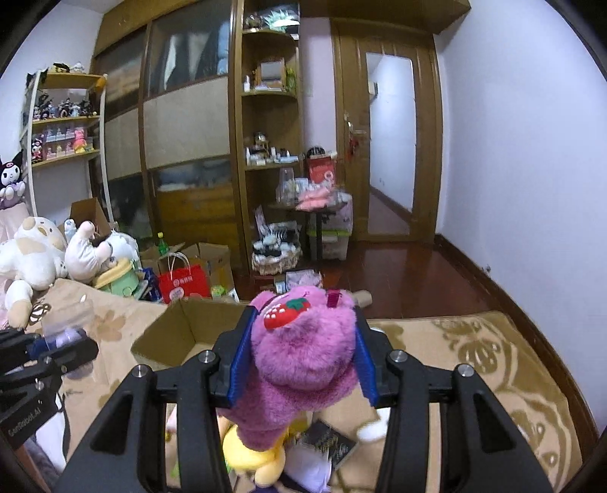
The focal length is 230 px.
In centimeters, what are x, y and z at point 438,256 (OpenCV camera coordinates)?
(114.7, 3.4, 174.8)

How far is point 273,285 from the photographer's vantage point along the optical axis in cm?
127.2

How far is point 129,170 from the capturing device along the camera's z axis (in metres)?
1.260

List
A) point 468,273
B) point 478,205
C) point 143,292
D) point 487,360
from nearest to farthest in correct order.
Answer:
point 487,360
point 143,292
point 478,205
point 468,273

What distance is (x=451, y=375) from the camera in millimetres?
63

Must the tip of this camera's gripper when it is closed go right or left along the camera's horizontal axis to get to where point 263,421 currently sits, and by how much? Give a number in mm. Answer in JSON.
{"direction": "left", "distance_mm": 19}

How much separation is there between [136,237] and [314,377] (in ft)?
6.610

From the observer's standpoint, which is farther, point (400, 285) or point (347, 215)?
point (347, 215)

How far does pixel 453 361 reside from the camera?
0.311m

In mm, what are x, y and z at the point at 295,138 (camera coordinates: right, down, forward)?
(-46, -723, 1379)

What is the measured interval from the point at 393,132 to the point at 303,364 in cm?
200.9

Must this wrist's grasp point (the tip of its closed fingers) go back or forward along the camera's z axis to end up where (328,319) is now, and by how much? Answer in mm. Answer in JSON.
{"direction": "back", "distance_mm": 37}

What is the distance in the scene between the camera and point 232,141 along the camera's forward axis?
1159mm

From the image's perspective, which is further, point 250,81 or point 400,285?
point 400,285

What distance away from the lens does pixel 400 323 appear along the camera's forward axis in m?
0.423

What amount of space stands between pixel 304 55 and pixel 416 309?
201.0cm

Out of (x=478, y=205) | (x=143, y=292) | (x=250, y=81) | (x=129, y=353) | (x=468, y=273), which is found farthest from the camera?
(x=468, y=273)

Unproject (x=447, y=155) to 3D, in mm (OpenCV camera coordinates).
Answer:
(1250, -838, 1623)

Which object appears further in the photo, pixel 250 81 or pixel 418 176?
pixel 418 176

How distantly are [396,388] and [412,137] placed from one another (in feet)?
6.757

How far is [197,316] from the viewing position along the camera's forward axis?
369mm

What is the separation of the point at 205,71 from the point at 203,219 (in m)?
0.972

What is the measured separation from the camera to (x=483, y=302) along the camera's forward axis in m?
1.144

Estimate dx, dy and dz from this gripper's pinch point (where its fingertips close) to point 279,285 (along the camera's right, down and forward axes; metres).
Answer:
(-0.122, 0.138, 1.080)

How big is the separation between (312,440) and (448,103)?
2280mm

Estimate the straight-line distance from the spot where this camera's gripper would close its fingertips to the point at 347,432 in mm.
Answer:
237

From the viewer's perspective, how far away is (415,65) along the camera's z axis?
1331 mm
